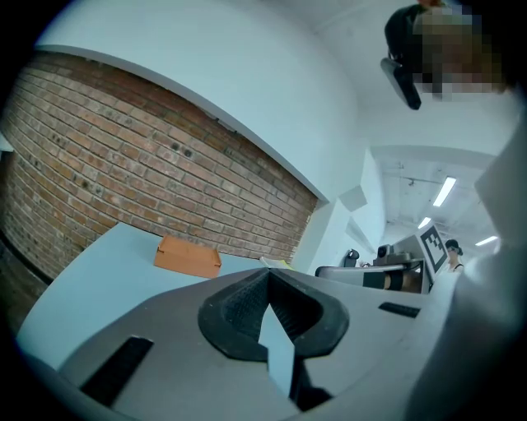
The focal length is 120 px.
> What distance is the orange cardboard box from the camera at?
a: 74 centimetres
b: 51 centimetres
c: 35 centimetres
c
